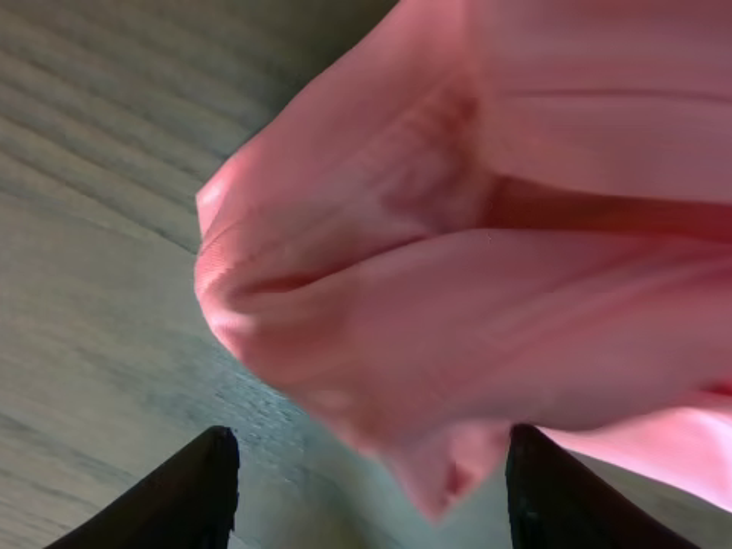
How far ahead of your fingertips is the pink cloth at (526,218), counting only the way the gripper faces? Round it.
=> 0.02 meters
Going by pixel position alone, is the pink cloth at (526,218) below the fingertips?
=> no
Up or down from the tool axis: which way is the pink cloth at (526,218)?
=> up
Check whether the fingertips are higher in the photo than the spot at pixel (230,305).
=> no
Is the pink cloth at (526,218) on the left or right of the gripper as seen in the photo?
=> right
